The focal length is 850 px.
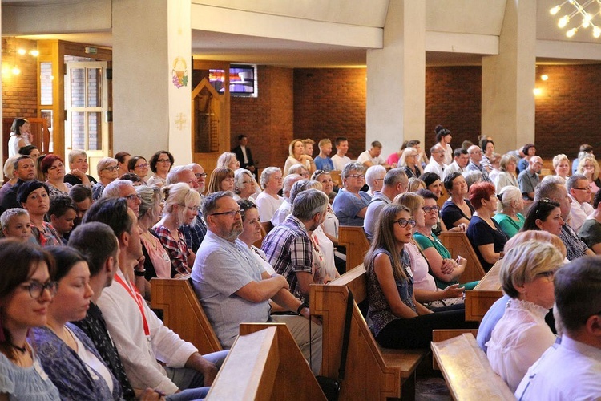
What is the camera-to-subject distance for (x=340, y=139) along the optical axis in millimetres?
13664

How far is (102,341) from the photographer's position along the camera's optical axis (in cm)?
295

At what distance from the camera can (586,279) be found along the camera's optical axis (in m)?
2.33

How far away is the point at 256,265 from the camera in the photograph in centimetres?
450

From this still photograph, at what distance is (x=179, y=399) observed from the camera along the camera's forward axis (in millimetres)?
3217

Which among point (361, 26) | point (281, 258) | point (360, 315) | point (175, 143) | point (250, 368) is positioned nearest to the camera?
point (250, 368)

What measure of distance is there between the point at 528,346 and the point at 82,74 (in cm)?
1092

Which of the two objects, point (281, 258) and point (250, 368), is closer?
point (250, 368)

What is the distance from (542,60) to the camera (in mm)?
18625

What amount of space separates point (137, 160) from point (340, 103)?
504 inches

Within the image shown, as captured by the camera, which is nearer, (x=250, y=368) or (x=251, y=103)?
(x=250, y=368)

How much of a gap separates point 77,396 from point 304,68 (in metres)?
18.3

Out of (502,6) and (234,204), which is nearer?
(234,204)

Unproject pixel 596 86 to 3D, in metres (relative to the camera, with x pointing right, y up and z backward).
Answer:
(6.91, 2.66, -19.86)

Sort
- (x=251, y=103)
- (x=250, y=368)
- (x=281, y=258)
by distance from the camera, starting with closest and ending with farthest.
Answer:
(x=250, y=368)
(x=281, y=258)
(x=251, y=103)

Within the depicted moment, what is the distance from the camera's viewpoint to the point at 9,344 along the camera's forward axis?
221 centimetres

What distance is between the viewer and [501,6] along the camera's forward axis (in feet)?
54.4

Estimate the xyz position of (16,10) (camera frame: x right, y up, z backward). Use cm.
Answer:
(-367, 246, -1101)

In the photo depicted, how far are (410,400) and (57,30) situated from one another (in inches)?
304

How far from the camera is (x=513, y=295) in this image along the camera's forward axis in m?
3.14

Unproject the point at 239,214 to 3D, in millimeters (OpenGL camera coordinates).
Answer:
(-314, -72, -4363)

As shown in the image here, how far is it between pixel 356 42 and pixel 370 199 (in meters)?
6.55

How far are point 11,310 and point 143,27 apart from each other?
8569 millimetres
